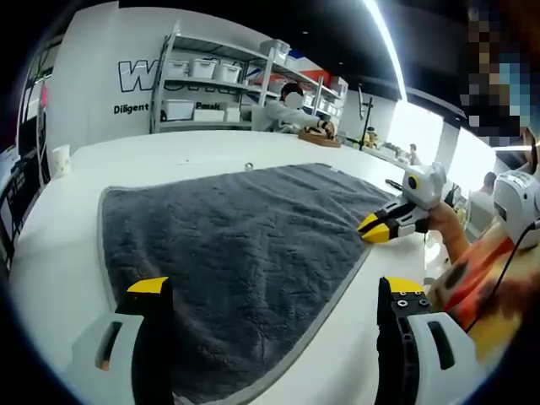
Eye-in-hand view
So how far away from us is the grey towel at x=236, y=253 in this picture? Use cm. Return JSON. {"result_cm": 19.8}
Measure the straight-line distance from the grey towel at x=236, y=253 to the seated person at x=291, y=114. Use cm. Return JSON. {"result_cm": 148.9}
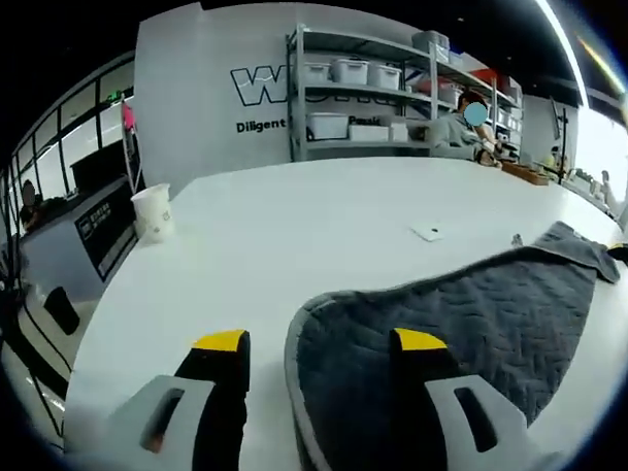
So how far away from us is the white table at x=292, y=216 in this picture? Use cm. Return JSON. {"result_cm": 35.2}
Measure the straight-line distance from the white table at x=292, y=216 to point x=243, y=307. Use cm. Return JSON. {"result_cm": 19.5}
